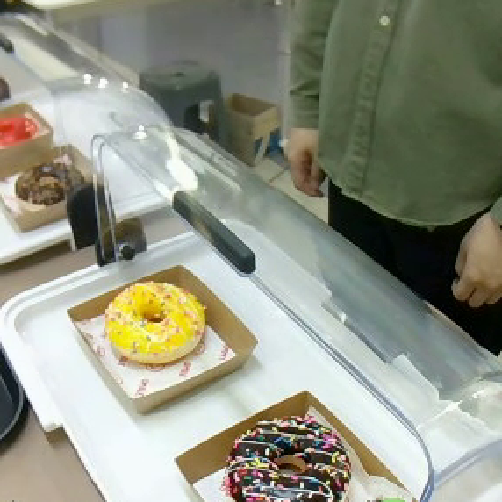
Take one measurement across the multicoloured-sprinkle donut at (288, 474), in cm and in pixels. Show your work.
Real span ~ 9.2 cm
Opposite edges: (225, 471), (350, 471)
Span in the image = 350 - 225 = 125 px
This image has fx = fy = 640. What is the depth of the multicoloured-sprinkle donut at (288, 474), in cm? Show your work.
Depth = focal length * real span / span in the image = 640 * 9.2 / 125 = 47.1 cm
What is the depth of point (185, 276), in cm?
63.8
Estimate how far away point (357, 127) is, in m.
0.73
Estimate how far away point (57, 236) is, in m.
0.71
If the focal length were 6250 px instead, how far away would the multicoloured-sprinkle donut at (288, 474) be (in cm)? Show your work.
Depth = focal length * real span / span in the image = 6250 * 9.2 / 125 = 460.0 cm
